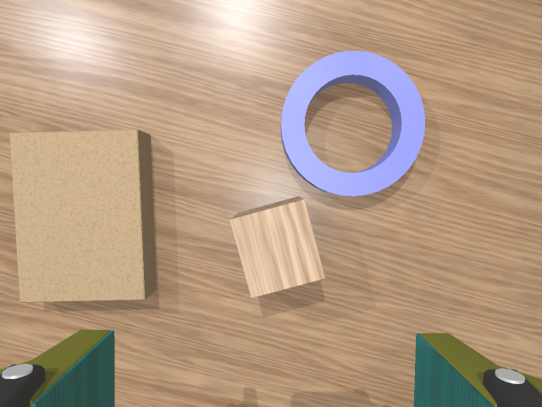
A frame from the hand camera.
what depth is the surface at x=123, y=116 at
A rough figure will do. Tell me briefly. 12 inches or so.
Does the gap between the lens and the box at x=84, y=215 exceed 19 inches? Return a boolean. false
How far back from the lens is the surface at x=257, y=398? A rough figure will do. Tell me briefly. 13 inches.
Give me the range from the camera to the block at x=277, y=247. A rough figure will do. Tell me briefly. I'd estimate 10 inches.
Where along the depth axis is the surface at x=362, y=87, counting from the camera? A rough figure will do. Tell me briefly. The depth is 12 inches.
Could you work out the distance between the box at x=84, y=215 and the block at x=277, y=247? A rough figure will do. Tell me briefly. Around 6 inches, point to point.
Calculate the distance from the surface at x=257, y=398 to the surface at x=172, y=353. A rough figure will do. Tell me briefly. The distance is about 3 inches.
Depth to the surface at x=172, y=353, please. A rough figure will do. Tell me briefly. Its depth is about 13 inches.
